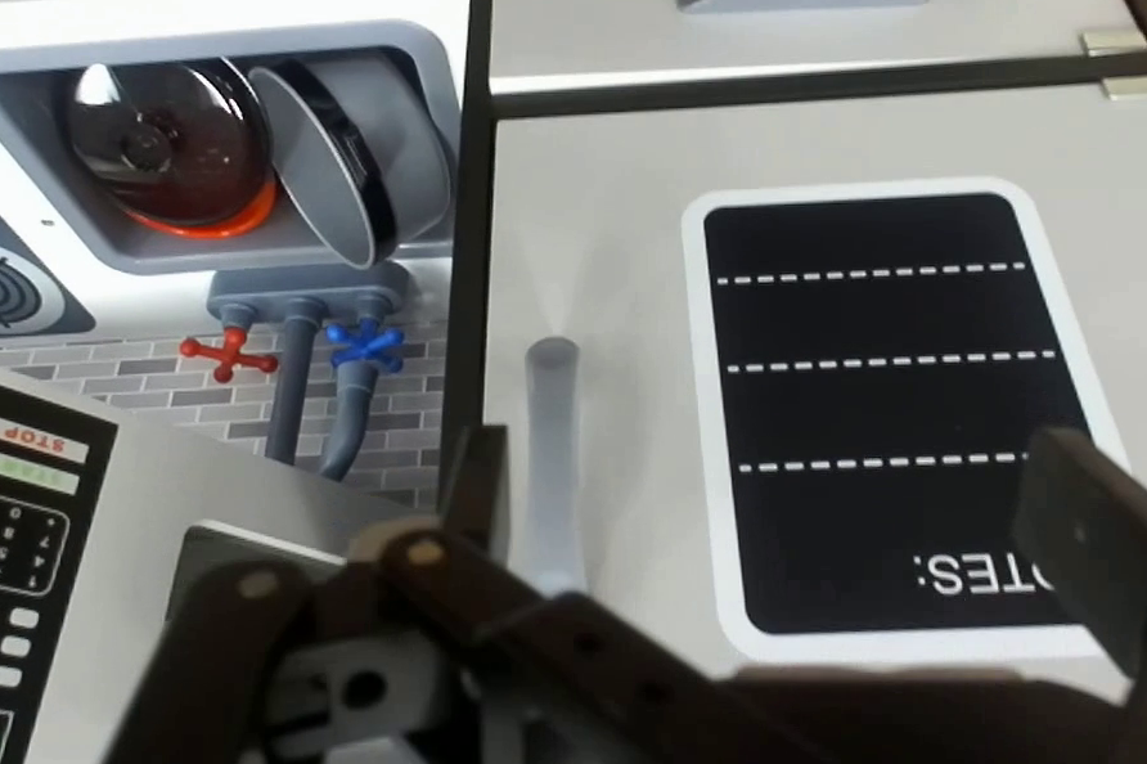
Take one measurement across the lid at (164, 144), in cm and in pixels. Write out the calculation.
Actual size ≈ 11.1 cm
Opposite edges: (74, 149), (266, 140)
Size in pixels = √((266 − 74)² + (149 − 140)²) = 192 px
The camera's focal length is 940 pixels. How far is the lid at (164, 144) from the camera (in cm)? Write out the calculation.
Depth = focal length × actual size ÷ size in pixels = 940 × 11.1 ÷ 192 = 54.3 cm
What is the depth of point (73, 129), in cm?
52.9
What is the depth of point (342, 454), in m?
0.528
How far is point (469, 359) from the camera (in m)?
0.337
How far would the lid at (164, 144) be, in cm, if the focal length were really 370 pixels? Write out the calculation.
Depth = focal length × actual size ÷ size in pixels = 370 × 11.1 ÷ 192 = 21.4 cm
